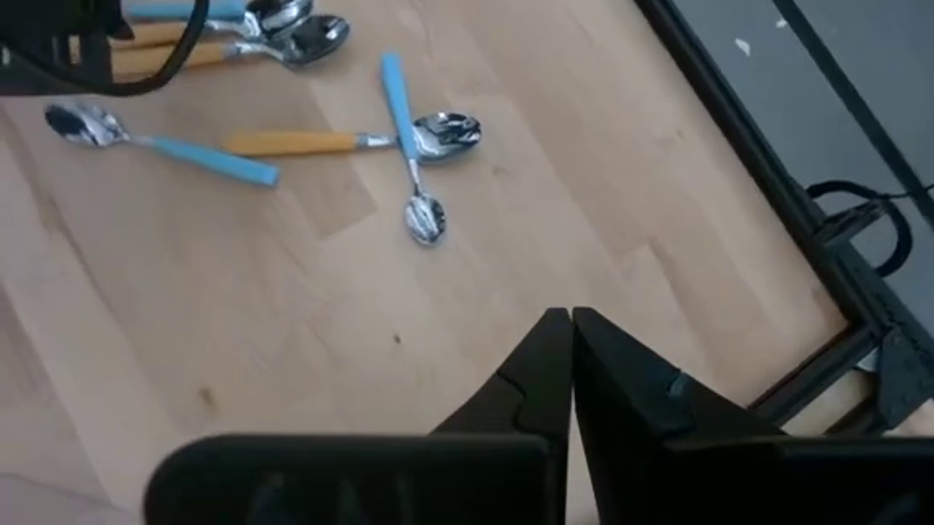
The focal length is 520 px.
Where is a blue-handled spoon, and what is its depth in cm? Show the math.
Position in the image: (84, 123)
Endpoints: (46, 115), (275, 168)
Apparent size = √((275 − 46)² + (168 − 115)²) = 235 px
Actual size ≈ 15.8 cm
Distance = focal length × actual size / apparent size = 520 × 15.8 / 235 = 35.0 cm
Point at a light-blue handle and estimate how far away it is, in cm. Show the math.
Position in the image: (237, 168)
Endpoints: (147, 141), (277, 178)
Apparent size = √((277 − 147)² + (178 − 141)²) = 135 px
Actual size ≈ 9.7 cm
Distance = focal length × actual size / apparent size = 520 × 9.7 / 135 = 37.4 cm
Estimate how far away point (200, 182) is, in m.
0.376
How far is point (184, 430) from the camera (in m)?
0.339
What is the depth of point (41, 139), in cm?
36.2
